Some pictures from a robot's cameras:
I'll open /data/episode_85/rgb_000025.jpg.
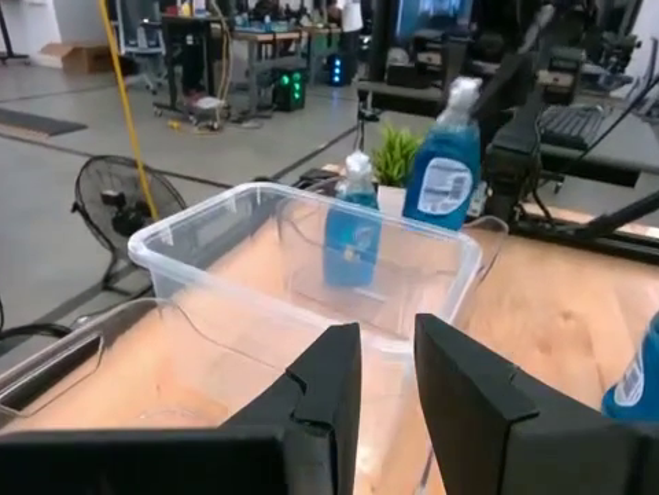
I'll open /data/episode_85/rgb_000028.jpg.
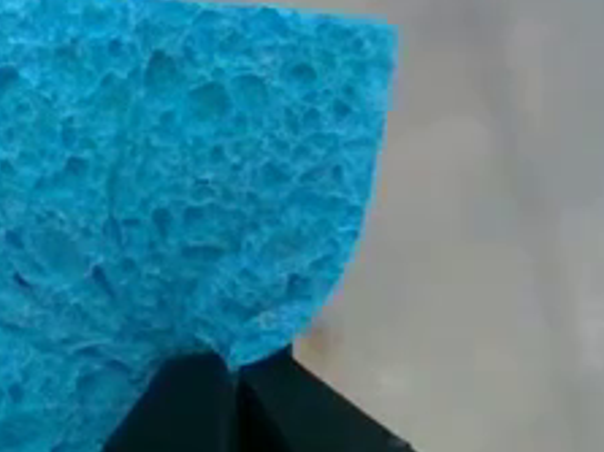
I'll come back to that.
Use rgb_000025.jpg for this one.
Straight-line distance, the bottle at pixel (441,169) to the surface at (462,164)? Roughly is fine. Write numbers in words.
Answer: two centimetres
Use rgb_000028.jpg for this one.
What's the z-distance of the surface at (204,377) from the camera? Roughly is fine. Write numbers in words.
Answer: nine centimetres
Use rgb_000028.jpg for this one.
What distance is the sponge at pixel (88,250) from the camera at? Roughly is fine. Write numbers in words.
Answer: ten centimetres
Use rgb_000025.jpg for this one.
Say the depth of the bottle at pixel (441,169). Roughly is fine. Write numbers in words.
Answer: forty-six centimetres
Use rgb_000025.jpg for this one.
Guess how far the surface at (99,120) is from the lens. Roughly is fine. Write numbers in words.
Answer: four hundred forty-six centimetres
